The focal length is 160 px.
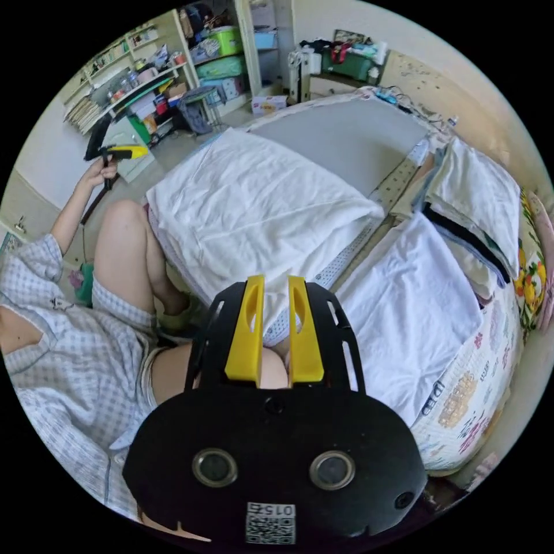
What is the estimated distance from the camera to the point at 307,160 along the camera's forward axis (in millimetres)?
386

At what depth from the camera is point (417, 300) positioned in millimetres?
261

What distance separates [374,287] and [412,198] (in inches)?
10.44

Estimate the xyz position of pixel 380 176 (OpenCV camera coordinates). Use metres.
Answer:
(0.306, -0.327, 0.377)

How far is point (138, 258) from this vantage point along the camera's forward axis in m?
0.387

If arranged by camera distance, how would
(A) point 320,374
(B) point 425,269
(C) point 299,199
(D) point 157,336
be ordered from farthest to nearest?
(D) point 157,336
(C) point 299,199
(B) point 425,269
(A) point 320,374

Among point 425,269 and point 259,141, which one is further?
point 259,141

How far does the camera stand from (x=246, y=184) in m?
0.373

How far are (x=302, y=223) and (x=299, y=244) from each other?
52 mm

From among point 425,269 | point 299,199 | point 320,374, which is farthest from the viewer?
point 299,199

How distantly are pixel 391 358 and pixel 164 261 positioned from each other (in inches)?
27.16

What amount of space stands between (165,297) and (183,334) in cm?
18.2

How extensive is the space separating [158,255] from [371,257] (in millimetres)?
603

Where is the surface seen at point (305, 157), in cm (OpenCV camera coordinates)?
(7.7, -37.4, 39.4)

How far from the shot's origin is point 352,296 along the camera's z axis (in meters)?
0.294

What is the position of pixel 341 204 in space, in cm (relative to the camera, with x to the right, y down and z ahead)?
(14.2, -18.3, 33.3)

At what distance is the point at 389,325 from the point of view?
0.262 meters

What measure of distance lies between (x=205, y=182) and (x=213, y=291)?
1.043 feet

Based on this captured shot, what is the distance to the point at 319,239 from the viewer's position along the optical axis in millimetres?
327

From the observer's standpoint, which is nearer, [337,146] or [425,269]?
[425,269]

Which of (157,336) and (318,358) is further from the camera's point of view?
(157,336)

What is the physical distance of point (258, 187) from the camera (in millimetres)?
368

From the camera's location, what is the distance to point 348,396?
0.047 metres
